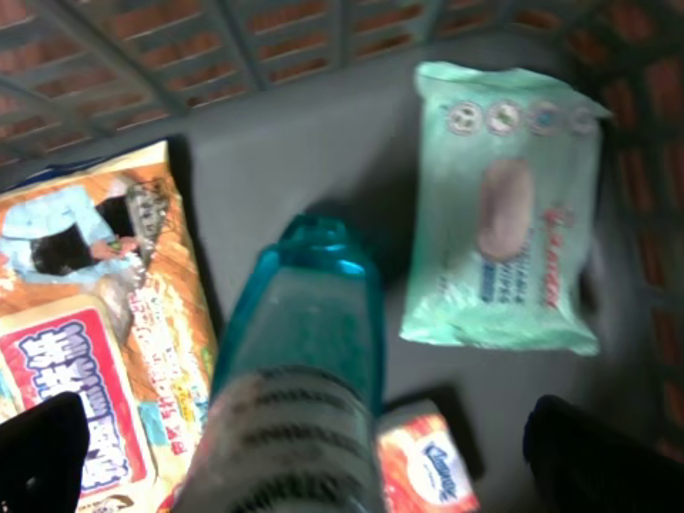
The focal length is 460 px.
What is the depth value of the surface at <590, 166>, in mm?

195

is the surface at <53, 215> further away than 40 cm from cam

No.

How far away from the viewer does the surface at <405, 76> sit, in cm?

21

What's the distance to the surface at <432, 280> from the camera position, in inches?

8

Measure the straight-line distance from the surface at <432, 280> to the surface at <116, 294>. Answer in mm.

142

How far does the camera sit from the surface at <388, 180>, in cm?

22

